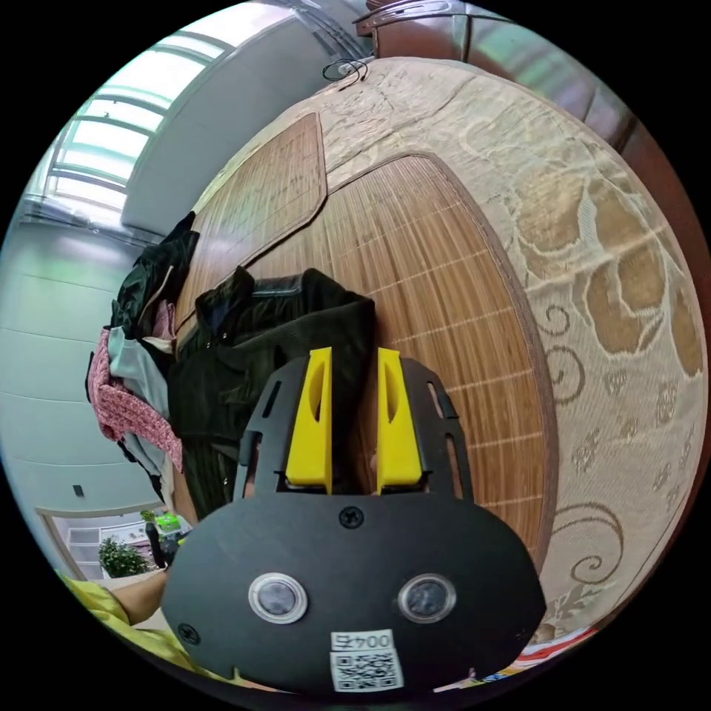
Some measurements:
Q1. I'd like to know which is nearer the camera: the point at column 229, row 321 or the point at column 181, row 426.
Options: the point at column 229, row 321 | the point at column 181, row 426
A1. the point at column 229, row 321

Q2. Which is farther away in this picture, the point at column 506, row 265 or the point at column 289, row 249?
Options: the point at column 289, row 249 | the point at column 506, row 265
A2. the point at column 289, row 249

Q3. State how much farther from the camera the point at column 201, row 312 is than the point at column 309, row 277.
Options: 145 mm | 288 mm
A3. 145 mm

Q4. Work out how far the point at column 226, row 248 is from the camera's viewpoint.
Options: 420 mm | 707 mm
A4. 420 mm

